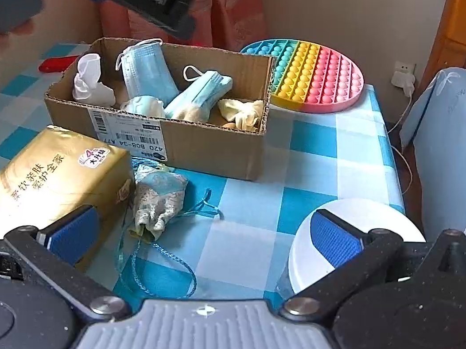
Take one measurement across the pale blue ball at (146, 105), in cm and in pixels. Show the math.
True size ≈ 4.0 cm
Edge pixels: (127, 101), (164, 109)
Size in the image = √((164 - 127)² + (109 - 101)²) = 38 px
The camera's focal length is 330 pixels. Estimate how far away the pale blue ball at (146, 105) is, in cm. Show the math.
Distance from the camera = focal length · true size / size in the image = 330 · 4.0 / 38 = 34.7 cm
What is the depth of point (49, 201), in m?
0.22
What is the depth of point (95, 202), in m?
0.24
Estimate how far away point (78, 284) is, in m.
0.07
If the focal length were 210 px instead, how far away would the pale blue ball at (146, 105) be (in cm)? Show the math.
Distance from the camera = focal length · true size / size in the image = 210 · 4.0 / 38 = 22.1 cm
